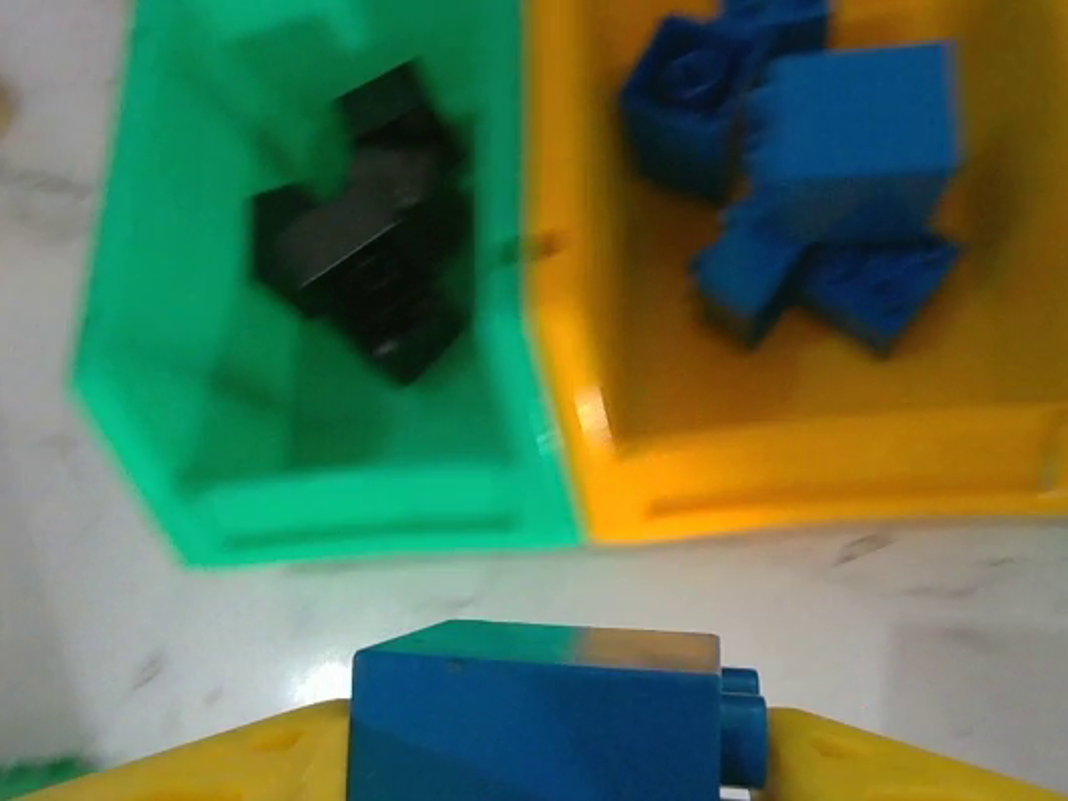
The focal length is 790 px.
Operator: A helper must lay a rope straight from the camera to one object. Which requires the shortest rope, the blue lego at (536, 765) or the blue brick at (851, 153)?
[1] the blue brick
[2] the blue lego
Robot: [2] the blue lego
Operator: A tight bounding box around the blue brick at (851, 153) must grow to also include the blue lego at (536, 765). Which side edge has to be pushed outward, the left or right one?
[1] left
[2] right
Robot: [1] left
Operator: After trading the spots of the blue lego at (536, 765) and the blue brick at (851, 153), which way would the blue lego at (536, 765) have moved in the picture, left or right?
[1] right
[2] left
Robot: [1] right
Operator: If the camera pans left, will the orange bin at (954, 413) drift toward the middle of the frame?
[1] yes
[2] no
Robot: [2] no
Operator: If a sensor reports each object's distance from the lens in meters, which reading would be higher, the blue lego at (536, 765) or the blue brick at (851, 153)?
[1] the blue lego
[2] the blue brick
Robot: [2] the blue brick
